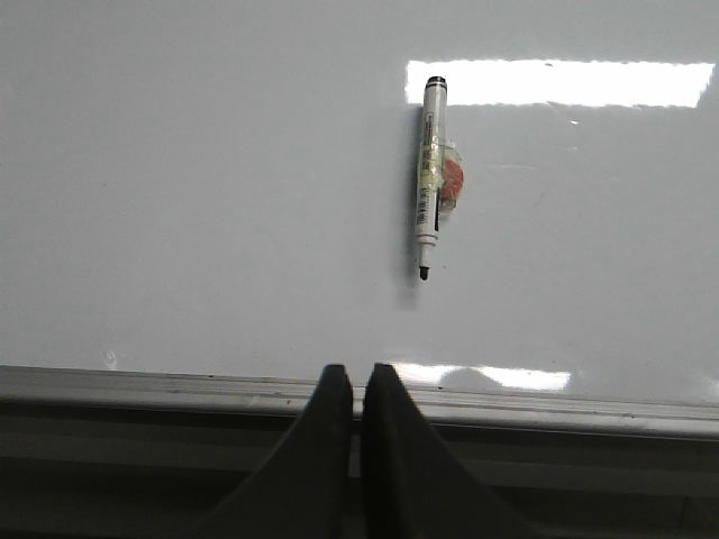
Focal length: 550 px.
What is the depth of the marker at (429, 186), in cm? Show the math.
Real span ≈ 13.4 cm
Edge pixels: (425, 280), (434, 77)
Span in pixels = √((434 − 425)² + (280 − 77)²) = 203 px
Distance = focal length × real span ÷ span in pixels = 550 × 13.4 ÷ 203 = 36.3 cm
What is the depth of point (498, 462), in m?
0.343
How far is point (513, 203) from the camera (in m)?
0.364
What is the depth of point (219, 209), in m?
0.356
